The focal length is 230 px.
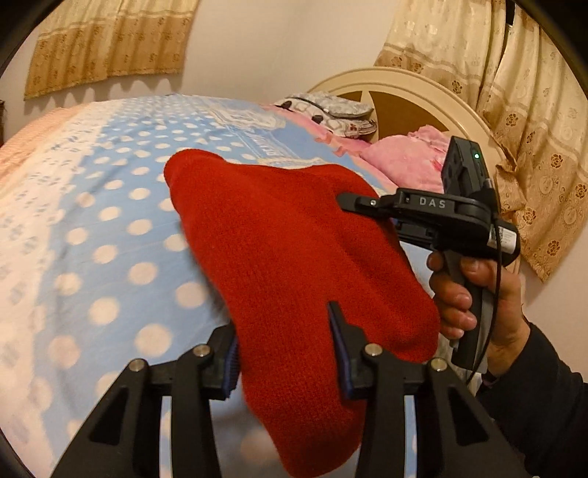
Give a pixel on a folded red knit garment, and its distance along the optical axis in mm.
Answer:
(286, 257), 111 mm

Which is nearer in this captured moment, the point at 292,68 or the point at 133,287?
the point at 133,287

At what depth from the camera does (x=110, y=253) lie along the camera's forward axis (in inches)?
7.13

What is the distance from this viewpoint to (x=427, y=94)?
78.1cm

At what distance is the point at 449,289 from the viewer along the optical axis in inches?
6.18

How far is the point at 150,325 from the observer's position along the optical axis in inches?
5.96

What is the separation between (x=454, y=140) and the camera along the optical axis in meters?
0.151

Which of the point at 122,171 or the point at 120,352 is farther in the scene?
the point at 122,171

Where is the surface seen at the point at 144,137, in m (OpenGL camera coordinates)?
(-0.331, 0.262, -0.394)

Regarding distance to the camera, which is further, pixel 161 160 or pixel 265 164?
pixel 265 164

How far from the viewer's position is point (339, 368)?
79 mm

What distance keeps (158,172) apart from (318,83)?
5.222 ft

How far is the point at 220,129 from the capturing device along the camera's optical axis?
53.0 centimetres

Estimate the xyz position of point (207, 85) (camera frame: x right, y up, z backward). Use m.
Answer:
(-0.699, 1.435, -1.477)

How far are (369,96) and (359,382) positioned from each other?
1476 millimetres

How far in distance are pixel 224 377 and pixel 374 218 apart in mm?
171

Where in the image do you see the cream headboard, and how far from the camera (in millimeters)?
(404, 95), 890 millimeters

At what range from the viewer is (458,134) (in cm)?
73.2

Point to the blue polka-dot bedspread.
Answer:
(92, 239)

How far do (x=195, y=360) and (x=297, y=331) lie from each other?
43mm
